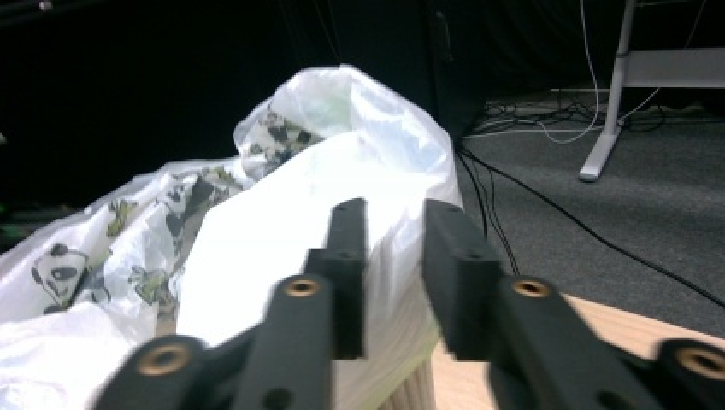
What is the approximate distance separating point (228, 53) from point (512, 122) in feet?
4.94

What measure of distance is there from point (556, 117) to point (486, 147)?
43.9 centimetres

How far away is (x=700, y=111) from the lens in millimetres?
1710

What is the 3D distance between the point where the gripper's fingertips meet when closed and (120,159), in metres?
1.20

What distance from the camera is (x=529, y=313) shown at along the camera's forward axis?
0.06 m

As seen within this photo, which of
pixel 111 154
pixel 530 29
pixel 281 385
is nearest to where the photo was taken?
pixel 281 385

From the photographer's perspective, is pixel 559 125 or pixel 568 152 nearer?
pixel 568 152

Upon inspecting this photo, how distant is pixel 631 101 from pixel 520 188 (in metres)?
0.67

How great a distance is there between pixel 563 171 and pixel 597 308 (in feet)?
4.52

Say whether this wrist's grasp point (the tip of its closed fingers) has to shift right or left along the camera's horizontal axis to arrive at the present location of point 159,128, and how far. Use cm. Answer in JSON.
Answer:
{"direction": "left", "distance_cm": 62.7}

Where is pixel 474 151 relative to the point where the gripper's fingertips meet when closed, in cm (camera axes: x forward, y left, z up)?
(179.6, -57.0, 28.1)

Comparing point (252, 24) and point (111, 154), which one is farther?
point (252, 24)

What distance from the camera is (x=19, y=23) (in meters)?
0.85

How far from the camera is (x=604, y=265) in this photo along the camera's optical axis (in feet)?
3.92

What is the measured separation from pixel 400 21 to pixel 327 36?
29.1 centimetres

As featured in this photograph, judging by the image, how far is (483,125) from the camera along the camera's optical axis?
6.822 ft

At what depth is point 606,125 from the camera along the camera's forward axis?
167.8 cm

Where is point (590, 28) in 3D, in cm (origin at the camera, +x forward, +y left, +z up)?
(158.9, -98.7, 76.2)

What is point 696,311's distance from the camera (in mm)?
1011

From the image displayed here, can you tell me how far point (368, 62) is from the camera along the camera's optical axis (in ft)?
4.50

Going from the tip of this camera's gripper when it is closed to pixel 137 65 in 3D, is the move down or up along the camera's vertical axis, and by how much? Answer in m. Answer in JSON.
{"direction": "up", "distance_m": 0.405}

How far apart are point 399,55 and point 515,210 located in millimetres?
771

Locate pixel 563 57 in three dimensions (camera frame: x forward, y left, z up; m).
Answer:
(1.832, -1.000, 0.732)

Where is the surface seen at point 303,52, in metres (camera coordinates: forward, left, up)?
(1.314, 0.207, 0.541)

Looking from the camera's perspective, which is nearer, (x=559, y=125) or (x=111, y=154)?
(x=111, y=154)

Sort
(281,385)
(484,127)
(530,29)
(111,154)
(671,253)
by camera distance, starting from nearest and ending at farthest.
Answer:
(281,385) < (111,154) < (671,253) < (530,29) < (484,127)

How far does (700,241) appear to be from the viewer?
118.1 centimetres
